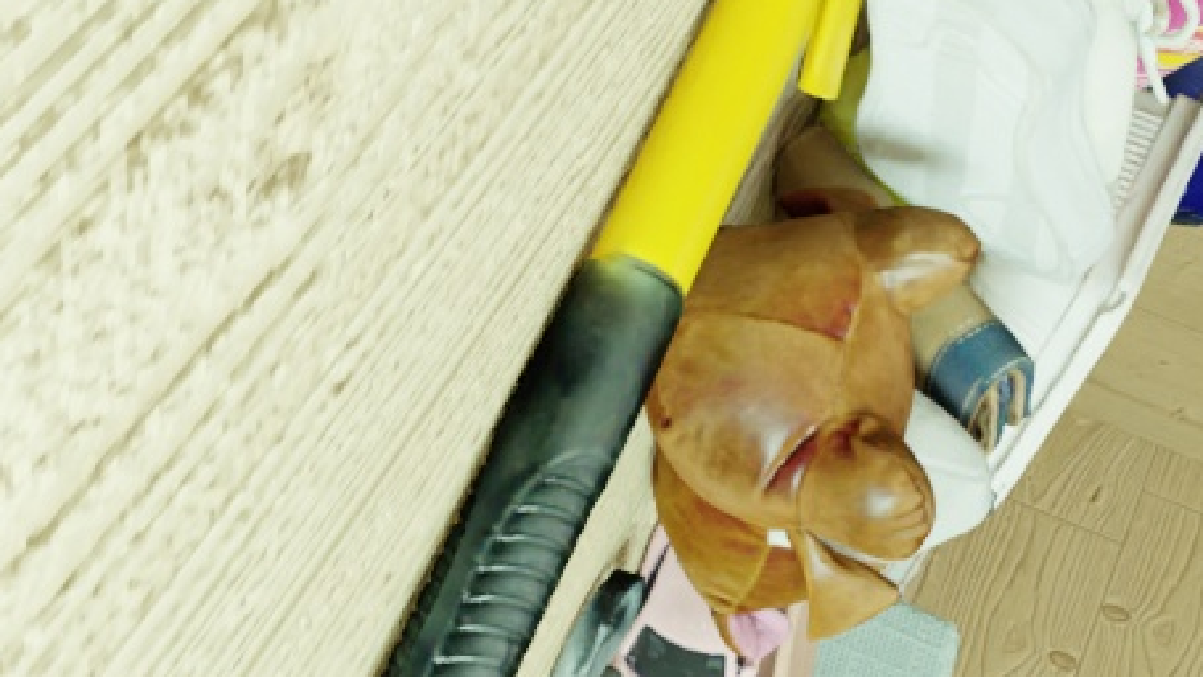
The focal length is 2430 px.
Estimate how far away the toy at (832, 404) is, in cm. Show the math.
Edge pixels: (818, 214), (746, 660)
Actual span: about 14.7 cm
Apparent span = sqrt((818 - 746)^2 + (660 - 214)^2) = 452 px
Depth = focal length * actual span / apparent span = 2430 * 14.7 / 452 = 79.0 cm
